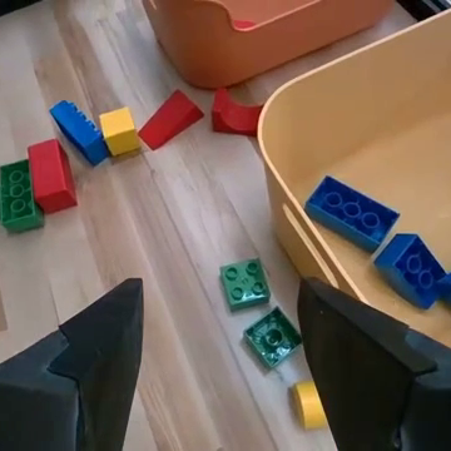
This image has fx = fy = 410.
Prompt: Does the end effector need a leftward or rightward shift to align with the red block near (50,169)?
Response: left

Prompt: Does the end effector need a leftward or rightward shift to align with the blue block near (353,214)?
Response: right

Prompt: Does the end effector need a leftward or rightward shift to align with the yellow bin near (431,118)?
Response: right

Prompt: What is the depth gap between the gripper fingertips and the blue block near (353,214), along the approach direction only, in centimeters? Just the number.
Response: 21.5

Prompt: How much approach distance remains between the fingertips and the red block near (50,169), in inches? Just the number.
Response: 10.5

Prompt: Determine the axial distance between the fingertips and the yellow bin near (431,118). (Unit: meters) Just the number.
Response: 0.278

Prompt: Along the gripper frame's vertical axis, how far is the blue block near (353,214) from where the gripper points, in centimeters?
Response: down by 5.0

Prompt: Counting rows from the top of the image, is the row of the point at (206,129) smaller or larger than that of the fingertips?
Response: smaller

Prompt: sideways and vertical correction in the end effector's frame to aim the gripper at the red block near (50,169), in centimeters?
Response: left by 12.8 / down by 2.4

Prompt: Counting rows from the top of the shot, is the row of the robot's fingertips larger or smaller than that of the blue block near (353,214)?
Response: larger

